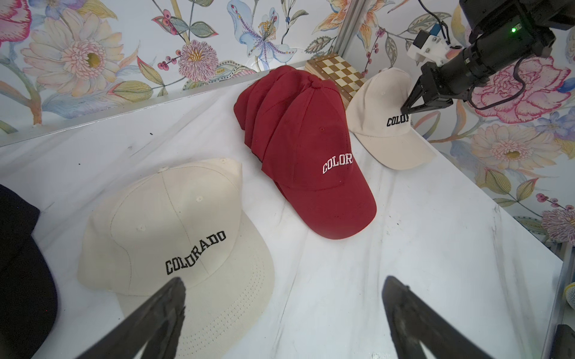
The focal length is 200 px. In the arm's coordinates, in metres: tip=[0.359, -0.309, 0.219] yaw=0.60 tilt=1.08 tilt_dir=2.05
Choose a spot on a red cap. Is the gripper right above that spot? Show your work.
Red cap: at (310, 165)
Spot straight below the gripper: (251, 310)
Offset right in the picture ≈ 0.067 m
Offset up in the picture ≈ 0.171 m
Picture right, in the arm's axes = (cos(yaw), sin(yaw)) = (cos(0.60), sin(0.60)) = (0.825, 0.565)
Picture up, in the arm's axes = (-sin(yaw), cos(yaw)) = (-0.565, 0.825)
Move = offset right × picture right + offset up × picture up = 0.067 × (0.825, 0.565) + 0.171 × (-0.565, 0.825) = (-0.041, 0.179) m
Target = tip + move = (0.359, -0.309) + (-0.041, 0.179) = (0.318, -0.130) m
Length of the move = √((-0.041)² + 0.179²) = 0.184 m
Lined up (within 0.02 m)? 0.184 ≥ 0.02, so no
